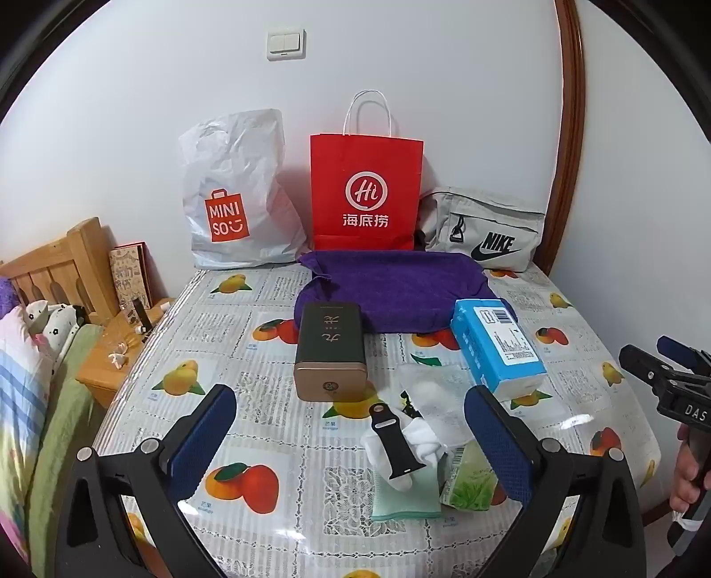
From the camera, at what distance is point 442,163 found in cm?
60.0

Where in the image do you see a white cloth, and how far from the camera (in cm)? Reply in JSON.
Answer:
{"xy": [422, 440], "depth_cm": 23.0}

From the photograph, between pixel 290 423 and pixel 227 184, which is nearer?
pixel 290 423

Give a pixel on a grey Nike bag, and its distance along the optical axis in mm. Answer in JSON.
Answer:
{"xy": [485, 231], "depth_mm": 557}

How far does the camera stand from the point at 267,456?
0.252 metres

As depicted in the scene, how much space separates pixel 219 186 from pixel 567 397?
0.689m

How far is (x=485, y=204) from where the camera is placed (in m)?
0.546

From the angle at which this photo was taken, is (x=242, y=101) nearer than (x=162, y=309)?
Yes

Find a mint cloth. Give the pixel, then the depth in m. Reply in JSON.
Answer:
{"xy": [405, 503], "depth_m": 0.202}

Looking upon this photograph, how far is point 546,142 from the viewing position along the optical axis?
0.537m

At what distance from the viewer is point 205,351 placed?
36.6cm

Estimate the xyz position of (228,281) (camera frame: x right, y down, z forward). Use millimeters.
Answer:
(-250, -56, 516)

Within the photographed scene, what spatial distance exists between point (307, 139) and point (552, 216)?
75.1 cm

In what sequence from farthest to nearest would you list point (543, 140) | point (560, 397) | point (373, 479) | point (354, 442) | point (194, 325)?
point (543, 140), point (194, 325), point (560, 397), point (354, 442), point (373, 479)

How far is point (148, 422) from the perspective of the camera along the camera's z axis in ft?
0.838

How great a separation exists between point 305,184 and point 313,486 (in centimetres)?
62.4

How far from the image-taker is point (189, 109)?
1.497 ft

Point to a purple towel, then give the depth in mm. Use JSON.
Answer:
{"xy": [391, 289], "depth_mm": 509}

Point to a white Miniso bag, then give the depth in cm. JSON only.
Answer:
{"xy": [231, 196], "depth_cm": 43.2}

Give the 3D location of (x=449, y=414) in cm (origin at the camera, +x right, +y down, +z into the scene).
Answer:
(9.6, 10.2, 24.0)

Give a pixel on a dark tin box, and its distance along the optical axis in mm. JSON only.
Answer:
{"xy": [331, 351], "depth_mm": 301}

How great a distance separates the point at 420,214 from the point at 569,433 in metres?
0.553

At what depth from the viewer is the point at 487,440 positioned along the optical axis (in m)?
0.081
